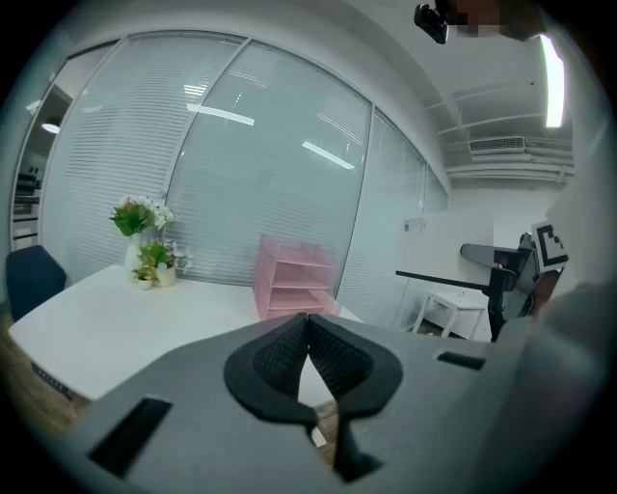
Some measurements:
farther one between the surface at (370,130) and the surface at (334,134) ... the surface at (370,130)
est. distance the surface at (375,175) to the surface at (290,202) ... 79 centimetres
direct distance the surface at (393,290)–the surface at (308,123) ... 172 centimetres
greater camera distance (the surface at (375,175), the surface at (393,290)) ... the surface at (393,290)
